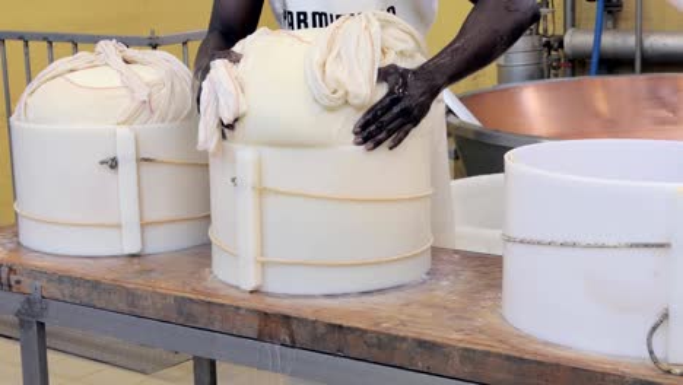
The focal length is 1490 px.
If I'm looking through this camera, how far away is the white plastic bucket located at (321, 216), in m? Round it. 3.07
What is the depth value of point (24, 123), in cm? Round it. 350
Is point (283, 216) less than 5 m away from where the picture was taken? yes
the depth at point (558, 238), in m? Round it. 2.75
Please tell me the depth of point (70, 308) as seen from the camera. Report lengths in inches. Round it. 132
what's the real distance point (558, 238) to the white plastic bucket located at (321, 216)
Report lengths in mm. 546
